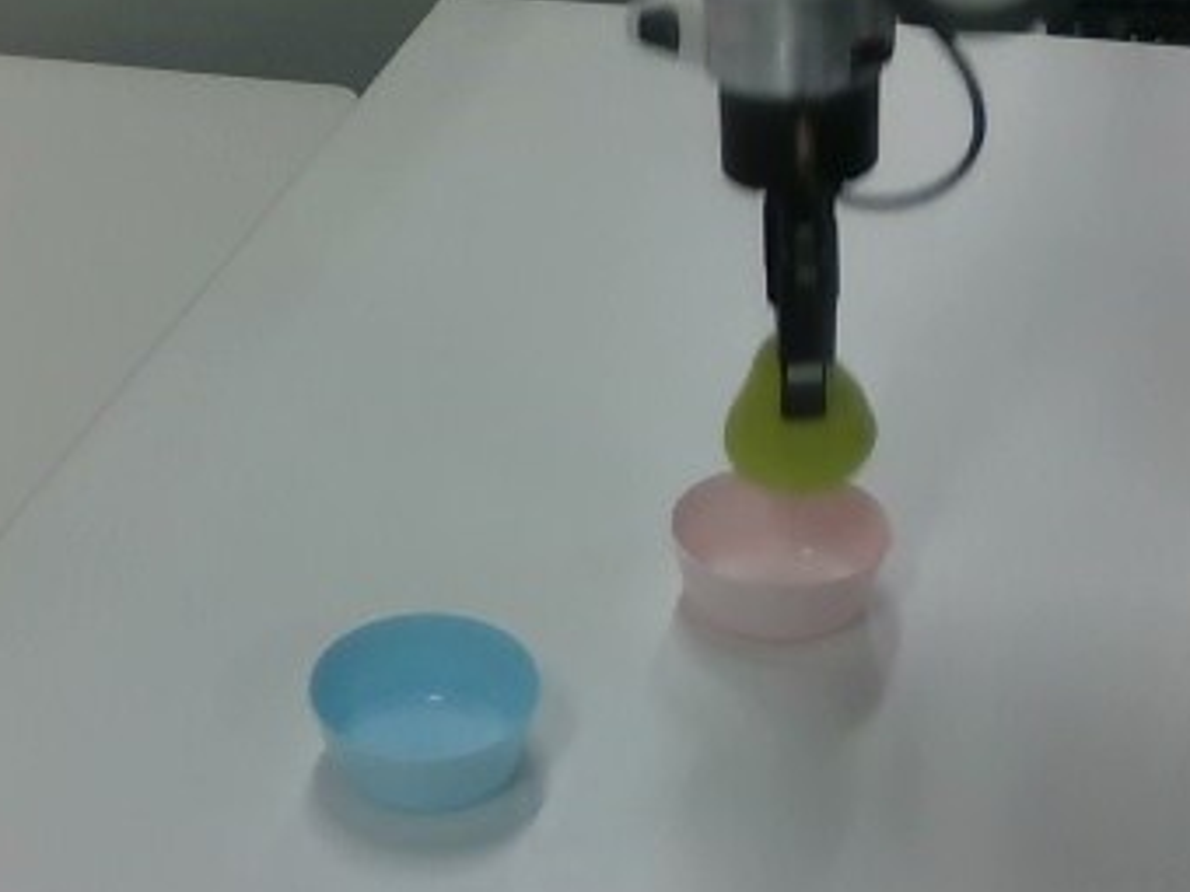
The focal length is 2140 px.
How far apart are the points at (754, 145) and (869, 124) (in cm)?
5.4
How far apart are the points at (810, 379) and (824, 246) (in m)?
0.076
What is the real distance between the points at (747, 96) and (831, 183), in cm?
5.7
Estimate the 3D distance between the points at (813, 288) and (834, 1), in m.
0.131
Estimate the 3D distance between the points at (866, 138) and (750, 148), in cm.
5.3
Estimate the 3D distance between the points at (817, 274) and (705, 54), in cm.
11.6
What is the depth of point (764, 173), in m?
1.003
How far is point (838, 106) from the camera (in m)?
0.980
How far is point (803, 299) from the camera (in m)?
1.002
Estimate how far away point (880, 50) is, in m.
0.957
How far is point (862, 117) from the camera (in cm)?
99.0
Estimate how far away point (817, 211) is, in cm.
100.6
